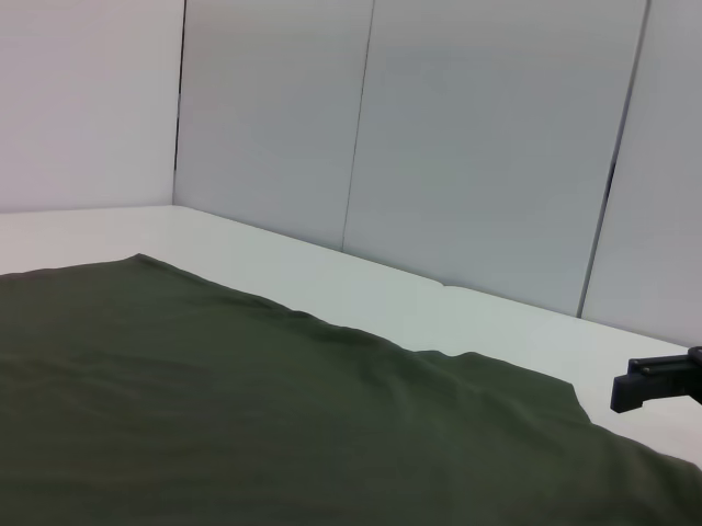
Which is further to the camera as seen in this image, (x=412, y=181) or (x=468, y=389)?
(x=412, y=181)

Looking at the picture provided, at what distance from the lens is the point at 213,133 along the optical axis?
111.9 centimetres

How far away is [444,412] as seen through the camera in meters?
0.512

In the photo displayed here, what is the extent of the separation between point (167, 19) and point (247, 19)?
0.143 meters

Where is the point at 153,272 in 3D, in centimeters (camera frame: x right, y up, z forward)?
(-21.7, -0.5, 76.4)

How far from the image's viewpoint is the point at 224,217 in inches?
44.91

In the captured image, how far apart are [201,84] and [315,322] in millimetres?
610

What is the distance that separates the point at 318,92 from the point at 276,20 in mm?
131

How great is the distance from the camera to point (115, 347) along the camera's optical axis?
1.809 feet

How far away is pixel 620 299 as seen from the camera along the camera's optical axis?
2.633 feet

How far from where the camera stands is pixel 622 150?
77.3cm

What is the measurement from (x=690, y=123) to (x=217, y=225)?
679 millimetres

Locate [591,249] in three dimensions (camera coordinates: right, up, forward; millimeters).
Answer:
(300, 22, 811)

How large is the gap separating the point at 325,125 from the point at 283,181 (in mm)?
118

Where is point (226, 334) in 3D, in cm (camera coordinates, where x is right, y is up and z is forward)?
(-10.7, -6.2, 61.2)

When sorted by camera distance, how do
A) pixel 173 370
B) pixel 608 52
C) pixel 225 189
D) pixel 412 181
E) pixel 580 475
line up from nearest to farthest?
pixel 580 475 → pixel 173 370 → pixel 608 52 → pixel 412 181 → pixel 225 189

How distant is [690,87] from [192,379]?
60.1cm

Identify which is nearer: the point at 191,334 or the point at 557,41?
the point at 191,334

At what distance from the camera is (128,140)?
1086 mm

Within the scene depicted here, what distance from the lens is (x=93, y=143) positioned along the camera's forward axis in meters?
1.042

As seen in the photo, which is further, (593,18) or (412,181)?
(412,181)

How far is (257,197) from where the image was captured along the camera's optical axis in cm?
109.2

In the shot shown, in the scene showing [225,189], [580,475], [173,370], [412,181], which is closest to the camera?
[580,475]
